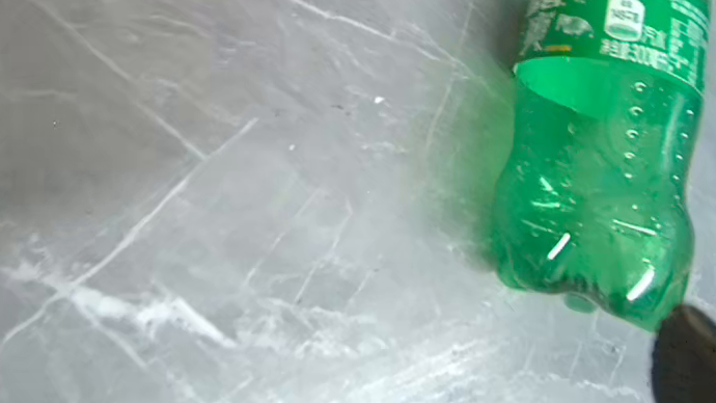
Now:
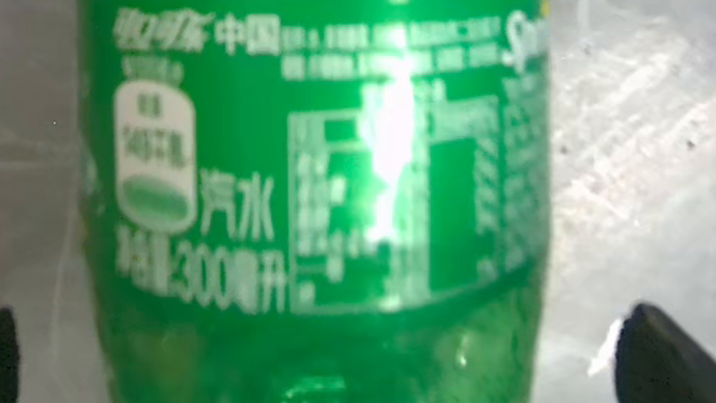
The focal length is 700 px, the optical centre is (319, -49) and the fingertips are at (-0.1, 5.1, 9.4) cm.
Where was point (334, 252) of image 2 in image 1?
[677, 60]
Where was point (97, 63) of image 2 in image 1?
out of view
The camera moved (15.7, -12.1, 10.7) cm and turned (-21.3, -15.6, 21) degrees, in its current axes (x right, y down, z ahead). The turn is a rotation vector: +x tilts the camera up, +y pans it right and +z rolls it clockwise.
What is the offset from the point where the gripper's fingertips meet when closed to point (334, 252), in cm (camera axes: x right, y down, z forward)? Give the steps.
In image 1: (677, 60)
Lens distortion: small
Without the rotation = (677, 60) rotated by (21.3, 15.6, -21) degrees = (959, -423)
Shift in y = -423 - 252 = -675 px
Pixels from centre = -423 - (-49) = -374 px
Depth = (focal length · move down - pixels from centre · move ahead) / shift = (700 · (-12.1) - (-374) · 10.7) / (-675) = (-8470 - (-4001.8)) / (-675) = -4468.2 / (-675) = 6.6 cm
Right of the camera ≈ 0.1 cm
Down from the camera ≈ 2.7 cm
From the fingertips = (right, down, depth) - fingertips = (0.1, 2.7, 6.6) - (-0.1, 5.1, 9.4) = (0.2, -2.4, -2.8) cm
Between the fingers? no
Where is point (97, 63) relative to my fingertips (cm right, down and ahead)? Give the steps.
In image 1: out of view, so can't triangulate
Depth ≈ 7.5 cm
Right of the camera = (x - centre x) · depth / focal length = (97 - 319) · 7.5 / 700 = -2.4 cm
Down from the camera = (y - centre y) · depth / focal length = (63 - (-49)) · 7.5 / 700 = 1.2 cm
From the fingertips = (right, down, depth) - fingertips = (-2.4, 1.2, 7.5) - (-0.1, 5.1, 9.4) = (-2.3, -3.9, -1.9) cm
Between the fingers? no
